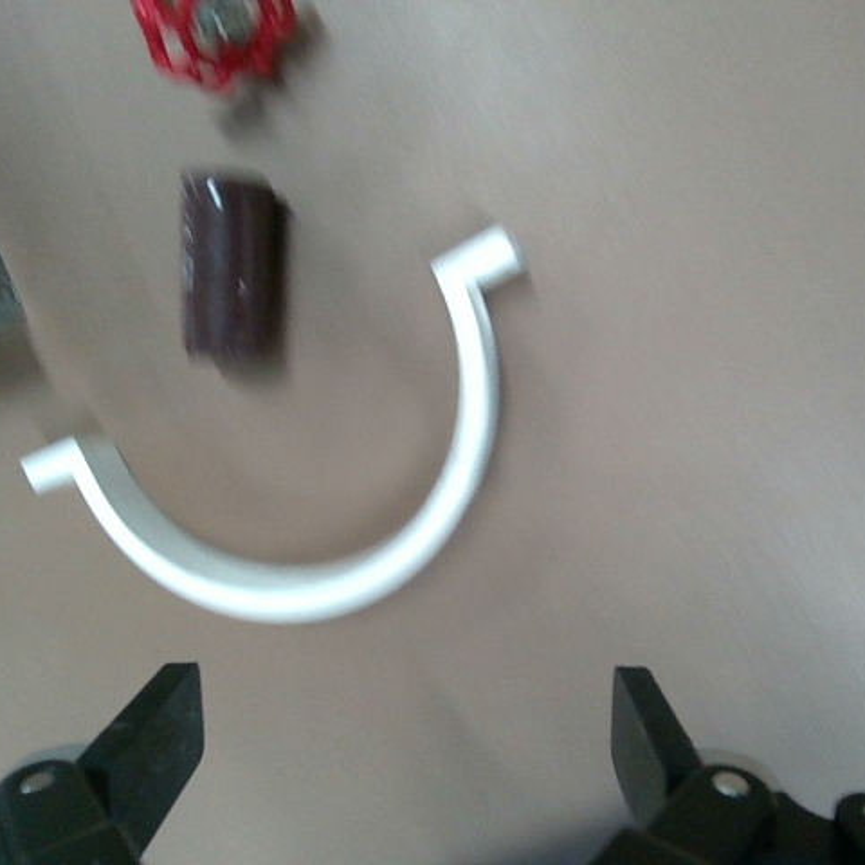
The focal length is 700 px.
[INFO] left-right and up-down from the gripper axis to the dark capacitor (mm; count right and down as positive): -64, -114
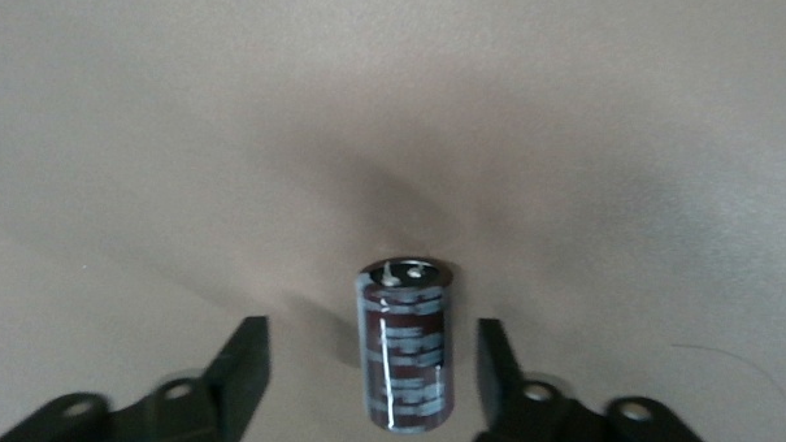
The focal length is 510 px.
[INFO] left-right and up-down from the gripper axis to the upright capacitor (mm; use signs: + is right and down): 12, -12
